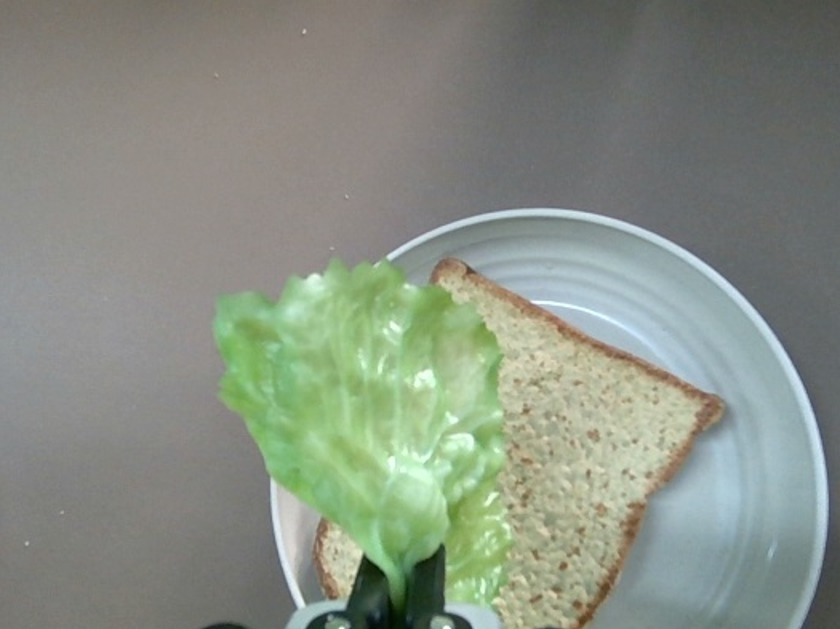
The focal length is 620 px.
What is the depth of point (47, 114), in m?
0.357
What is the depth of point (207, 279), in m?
0.307
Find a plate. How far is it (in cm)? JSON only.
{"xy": [706, 610], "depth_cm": 20.7}
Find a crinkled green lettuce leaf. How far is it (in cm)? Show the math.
Position in the image: (360, 378)
Edges: (353, 270), (370, 557)
Size in the image = sqrt((370 - 353)^2 + (557 - 270)^2) = 288 px
True size ≈ 6.9 cm
Depth = focal length * true size / size in the image = 620 * 6.9 / 288 = 14.9 cm
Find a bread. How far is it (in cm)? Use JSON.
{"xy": [602, 424], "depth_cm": 21.7}
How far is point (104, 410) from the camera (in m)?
0.316
